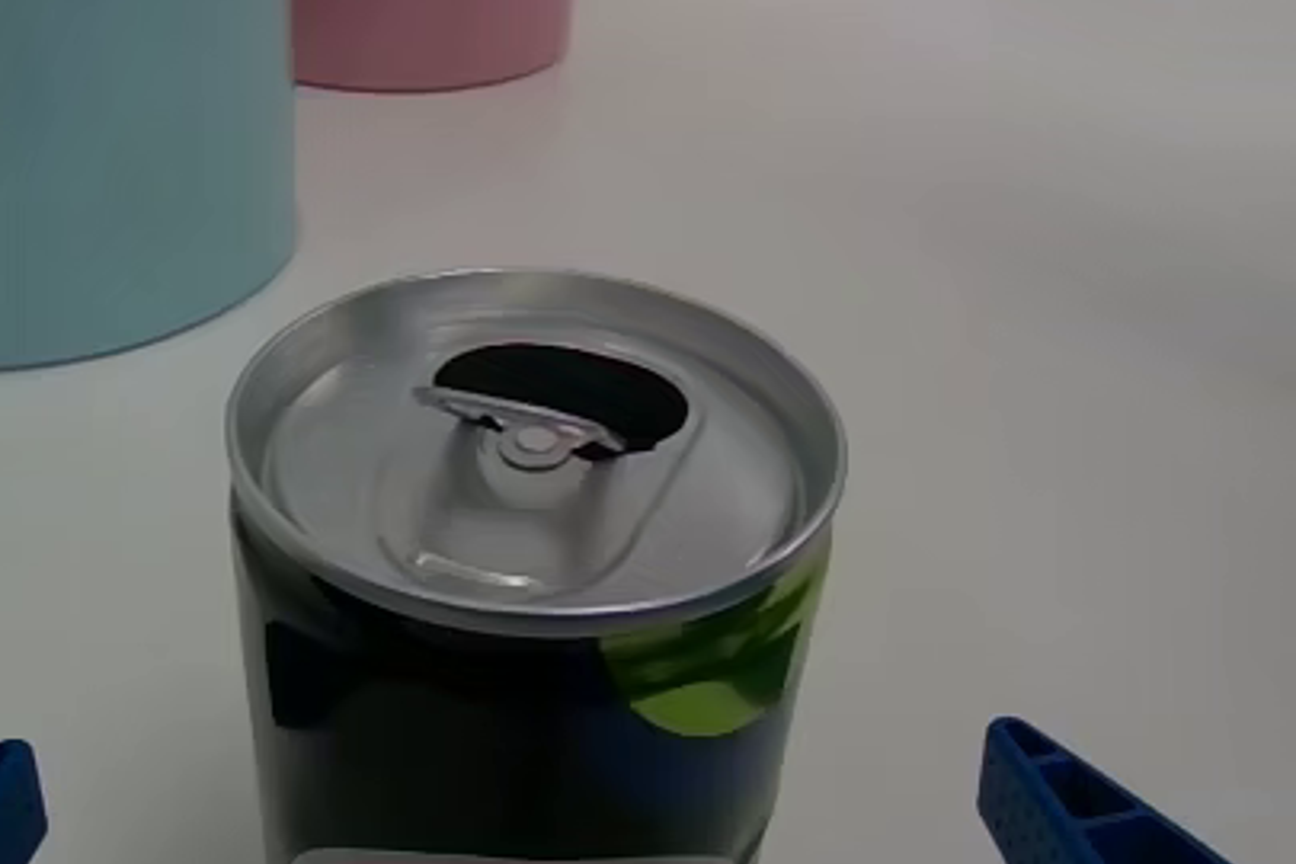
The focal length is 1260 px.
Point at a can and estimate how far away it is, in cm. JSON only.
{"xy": [526, 644], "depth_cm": 9.0}
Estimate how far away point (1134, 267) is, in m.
0.375
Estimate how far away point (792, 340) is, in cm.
32.9
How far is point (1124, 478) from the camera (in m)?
0.280
